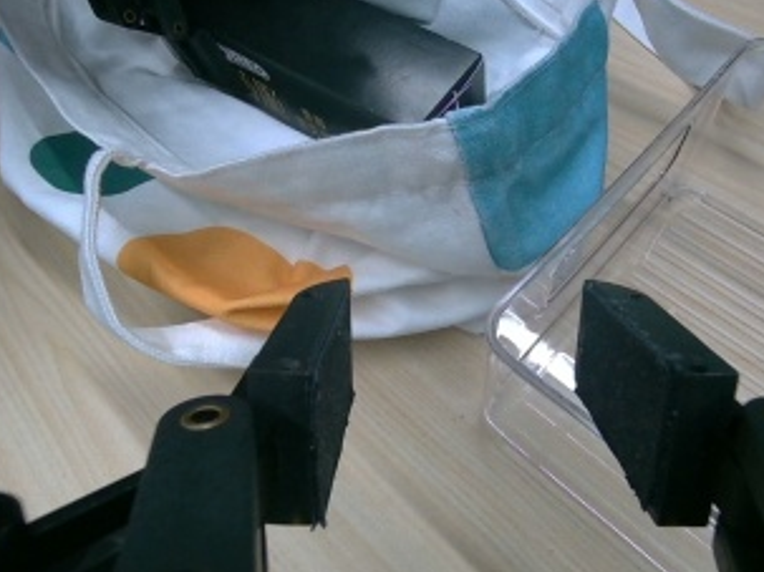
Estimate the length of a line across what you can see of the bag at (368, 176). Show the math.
True span ~ 24.9 cm
Edge pixels: (3, 176), (601, 176)
Span in pixels = 601 - 3 = 598 px
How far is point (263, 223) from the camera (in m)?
0.23
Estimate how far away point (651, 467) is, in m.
0.08
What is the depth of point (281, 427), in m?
0.07
